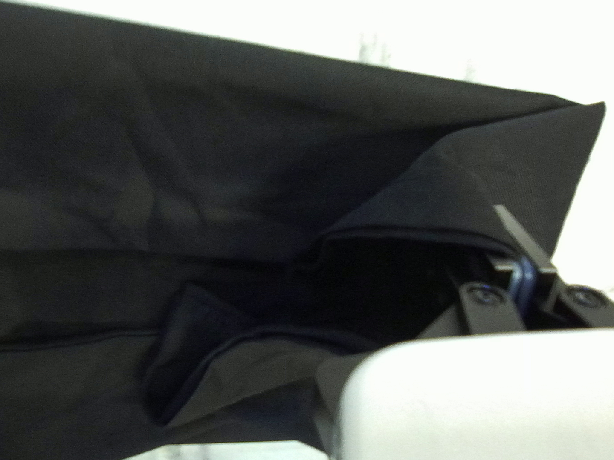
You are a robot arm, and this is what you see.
Kindly provide the distance between the spot at (214, 64) and the spot at (533, 303).
(A) 1.6 centimetres
(B) 3.3 centimetres
(C) 6.6 centimetres
(D) 13.2 centimetres

(D) 13.2 centimetres

Quick check: how far is the spot at (412, 22) from the spot at (147, 80)?
(A) 22.5 centimetres
(B) 10.4 centimetres
(C) 4.8 centimetres

(B) 10.4 centimetres

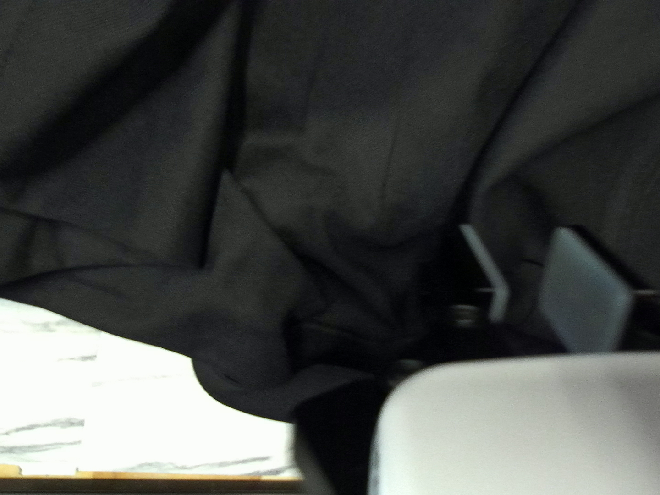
Kindly provide the distance between the spot at (536, 44) and the spot at (607, 404).
(A) 13.6 centimetres
(B) 28.4 centimetres

(A) 13.6 centimetres

Quick check: how far is the spot at (234, 62) from the spot at (536, 269)?
(A) 9.2 centimetres
(B) 14.3 centimetres
(C) 5.9 centimetres
(D) 22.3 centimetres

(B) 14.3 centimetres

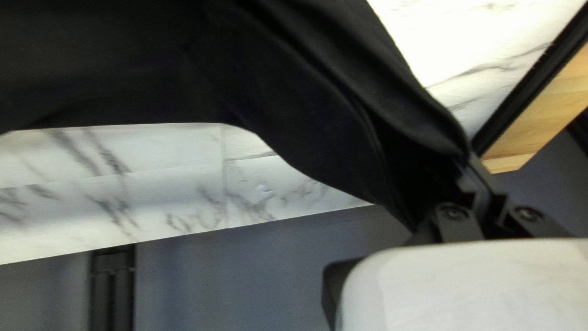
Kindly provide the distance between the spot at (442, 208) and the spot at (496, 33).
(A) 14.4 centimetres
(B) 26.7 centimetres

(B) 26.7 centimetres

Quick check: how far is the spot at (424, 278) from the spot at (93, 228)?
(A) 20.8 centimetres
(B) 42.8 centimetres
(C) 61.4 centimetres
(D) 29.9 centimetres

(B) 42.8 centimetres

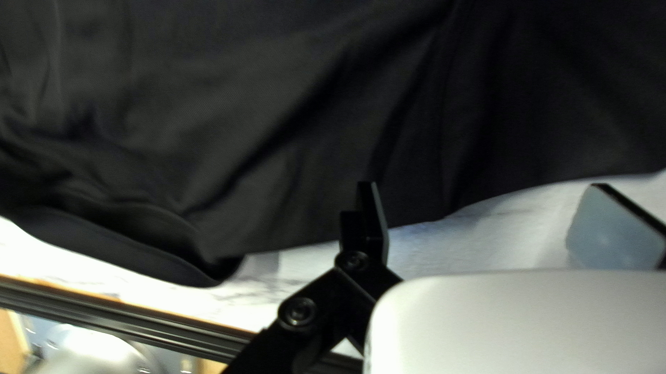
Kindly provide the distance between the spot at (286, 260) and the spot at (382, 82).
(A) 24.9 centimetres
(B) 44.0 centimetres
(C) 14.1 centimetres
(D) 77.8 centimetres

(C) 14.1 centimetres

Quick check: how far is the spot at (365, 226) from the spot at (135, 32)?
(A) 17.5 centimetres
(B) 26.7 centimetres

(A) 17.5 centimetres

